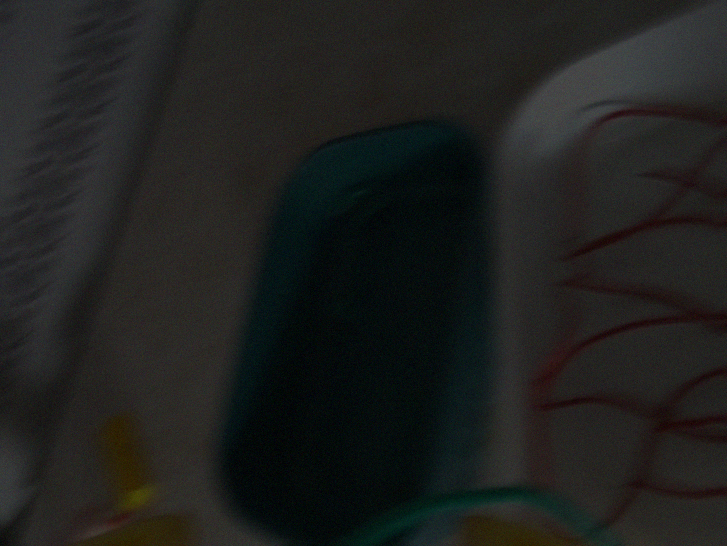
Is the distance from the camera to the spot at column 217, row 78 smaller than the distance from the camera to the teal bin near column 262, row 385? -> no
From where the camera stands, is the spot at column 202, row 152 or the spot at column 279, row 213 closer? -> the spot at column 279, row 213
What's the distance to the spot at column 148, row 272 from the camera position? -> roughly 62.7 cm
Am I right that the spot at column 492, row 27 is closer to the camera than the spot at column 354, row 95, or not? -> yes
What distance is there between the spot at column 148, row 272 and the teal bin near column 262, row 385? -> roughly 28.9 cm
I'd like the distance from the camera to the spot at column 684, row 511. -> roughly 26.5 cm
